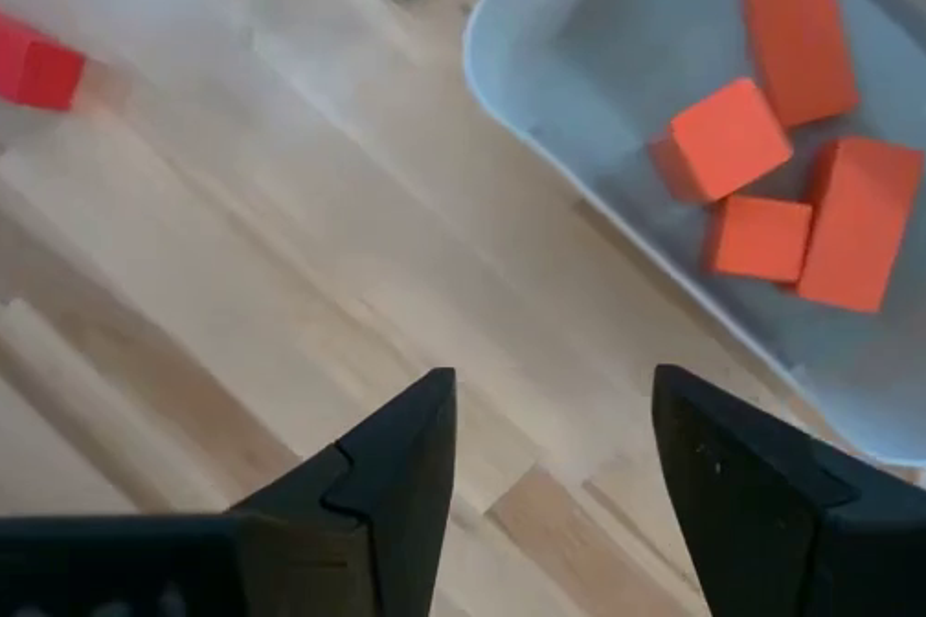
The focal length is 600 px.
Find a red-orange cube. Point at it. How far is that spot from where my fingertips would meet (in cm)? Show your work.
Where the fingertips would meet: pixel (561, 390), depth: about 10.9 cm
Red-orange cube: pixel (757, 237), depth: about 21.9 cm
Ahead = object depth - fingertip depth = 21.9 - 10.9 = 11.0 cm
Right of the fingertips: about 8.3 cm
Down from the fingertips: about -3.7 cm
Total distance = sqrt(ahead^2 + right^2 + down^2) = sqrt(11.0^2 + 8.3^2 + (-3.7)^2) = 14.3 cm
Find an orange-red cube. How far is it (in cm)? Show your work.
Position in the image: (868, 169)
Edges: (834, 303), (875, 139)
Span in pixels = sqrt((875 - 834)^2 + (303 - 139)^2) = 169 px
True span: about 6.0 cm
Distance from the camera = focal length * true span / span in pixels = 600 * 6.0 / 169 = 21.3 cm
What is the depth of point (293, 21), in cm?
26.8
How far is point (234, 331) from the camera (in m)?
0.290
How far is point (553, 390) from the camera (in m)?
0.273
